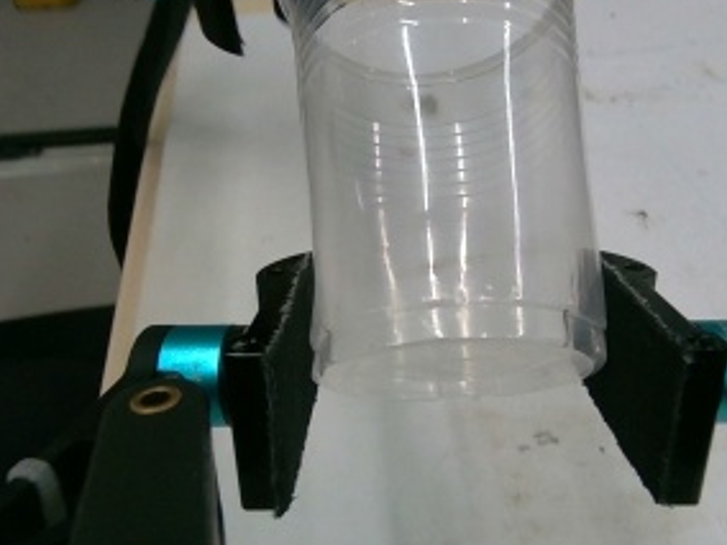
Distance of the cup at pixel [444, 180] relative to the spot at [487, 101] in mm? Digits only.
14
Tell me whether the spot at [249, 65] is closer to the camera than the spot at [421, 239]. (Y/N)
N
depth from camera for the cup at pixel [444, 180]
I need it in mm. Digits only.
80
Depth comparison between the spot at [487, 101] and the spot at [195, 449]: which is farther?
spot at [487, 101]
how far away is the spot at [400, 257] from the camera in this shot
I need it in mm. Digits only.
80
How far off is the spot at [249, 1] from whoever took this picture in mm? Digits only.
501
What distance separates the spot at [638, 397] from the camera in mm? Digits only.
84
